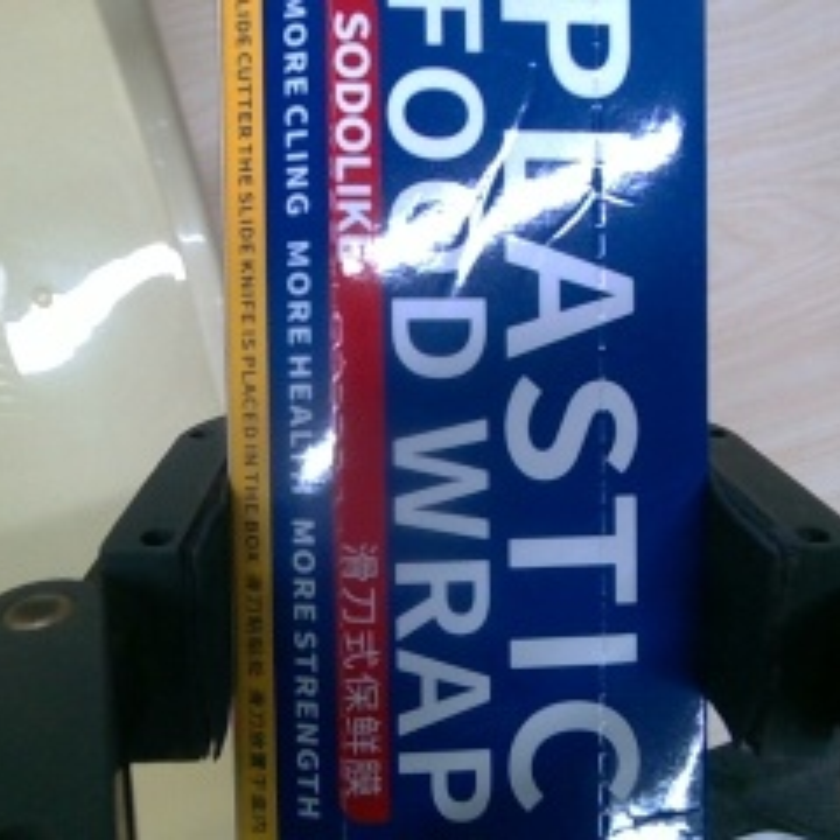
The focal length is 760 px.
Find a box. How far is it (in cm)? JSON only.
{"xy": [467, 183], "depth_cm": 8.1}
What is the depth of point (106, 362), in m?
0.334
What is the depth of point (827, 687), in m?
0.073
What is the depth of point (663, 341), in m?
0.082
